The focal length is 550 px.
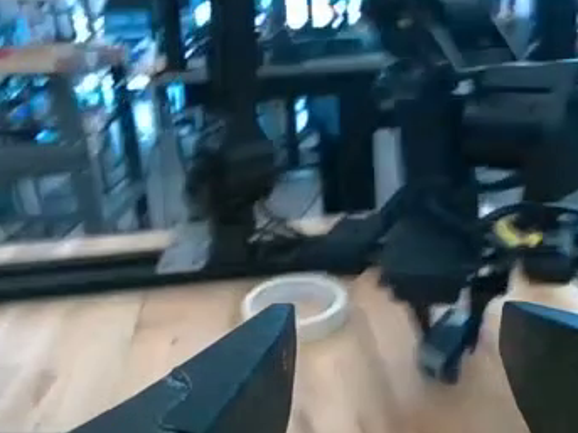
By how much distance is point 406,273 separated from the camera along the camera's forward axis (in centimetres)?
34.1

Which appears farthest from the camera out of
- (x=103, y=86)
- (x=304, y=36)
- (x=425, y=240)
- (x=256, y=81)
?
(x=103, y=86)

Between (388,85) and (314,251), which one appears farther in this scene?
(314,251)

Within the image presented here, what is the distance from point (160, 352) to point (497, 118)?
349 millimetres

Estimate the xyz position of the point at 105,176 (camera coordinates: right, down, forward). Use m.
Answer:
(-0.729, -0.161, 2.315)

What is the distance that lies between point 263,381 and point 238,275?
54.4cm

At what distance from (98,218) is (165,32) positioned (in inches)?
52.64

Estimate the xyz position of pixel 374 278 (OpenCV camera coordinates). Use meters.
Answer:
(0.095, 0.068, 0.590)

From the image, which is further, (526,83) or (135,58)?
(135,58)

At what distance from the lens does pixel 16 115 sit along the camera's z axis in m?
2.420

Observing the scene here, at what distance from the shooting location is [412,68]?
0.345m

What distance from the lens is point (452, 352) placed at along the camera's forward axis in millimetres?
399

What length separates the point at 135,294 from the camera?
61.0cm

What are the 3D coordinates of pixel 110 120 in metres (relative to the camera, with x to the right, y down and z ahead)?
(-0.715, -0.389, 2.339)

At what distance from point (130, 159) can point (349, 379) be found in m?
2.268

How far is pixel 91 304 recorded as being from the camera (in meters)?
0.598

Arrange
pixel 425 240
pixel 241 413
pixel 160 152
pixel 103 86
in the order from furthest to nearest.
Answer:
1. pixel 160 152
2. pixel 103 86
3. pixel 425 240
4. pixel 241 413

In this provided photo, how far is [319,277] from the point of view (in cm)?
56.8

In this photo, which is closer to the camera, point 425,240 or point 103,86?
point 425,240

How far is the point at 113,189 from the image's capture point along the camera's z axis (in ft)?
7.928

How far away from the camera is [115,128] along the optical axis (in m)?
2.401

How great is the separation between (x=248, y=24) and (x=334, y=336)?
303 mm

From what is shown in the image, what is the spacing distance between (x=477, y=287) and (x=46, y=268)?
1.624 feet
